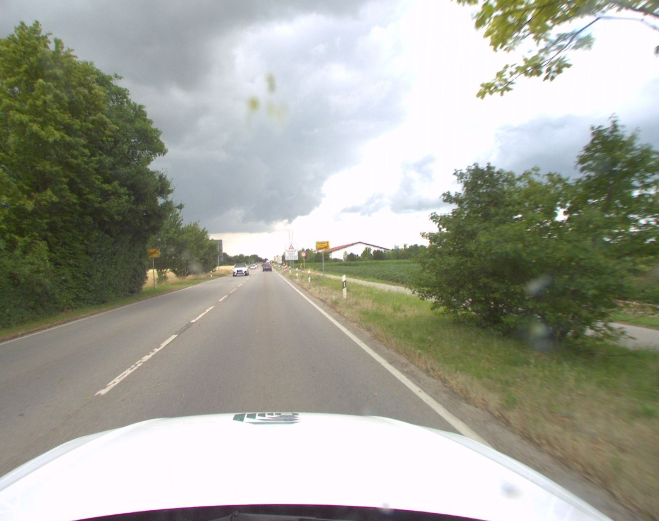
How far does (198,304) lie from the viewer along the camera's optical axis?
598 inches

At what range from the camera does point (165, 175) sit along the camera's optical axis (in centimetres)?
1862

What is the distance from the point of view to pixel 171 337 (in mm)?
7883

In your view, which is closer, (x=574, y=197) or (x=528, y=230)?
(x=574, y=197)

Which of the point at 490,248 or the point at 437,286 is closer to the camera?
the point at 490,248

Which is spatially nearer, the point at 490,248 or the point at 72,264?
the point at 490,248

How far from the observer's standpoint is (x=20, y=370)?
536 cm

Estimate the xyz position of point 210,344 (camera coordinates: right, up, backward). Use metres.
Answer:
(-2.32, -1.59, -7.40)

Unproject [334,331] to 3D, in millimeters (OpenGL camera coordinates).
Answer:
(22, -1579, -9132)

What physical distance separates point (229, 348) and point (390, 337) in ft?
9.85

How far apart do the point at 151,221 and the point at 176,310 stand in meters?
7.88

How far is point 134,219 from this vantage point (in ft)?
55.1

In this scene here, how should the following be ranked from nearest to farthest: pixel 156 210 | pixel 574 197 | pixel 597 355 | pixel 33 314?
1. pixel 574 197
2. pixel 597 355
3. pixel 33 314
4. pixel 156 210

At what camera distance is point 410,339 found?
7.41m

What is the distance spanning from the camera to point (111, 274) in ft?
57.2

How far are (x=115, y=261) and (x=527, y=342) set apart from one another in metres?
16.9

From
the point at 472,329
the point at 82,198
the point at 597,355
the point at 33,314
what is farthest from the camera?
the point at 82,198

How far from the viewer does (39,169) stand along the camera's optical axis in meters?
12.4

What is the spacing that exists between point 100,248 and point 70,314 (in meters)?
3.45

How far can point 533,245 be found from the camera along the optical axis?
636 centimetres

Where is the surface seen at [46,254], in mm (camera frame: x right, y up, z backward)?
(-8940, 177, -11280)

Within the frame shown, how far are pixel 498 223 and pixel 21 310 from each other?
41.6 ft

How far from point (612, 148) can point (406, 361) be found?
3.96 meters
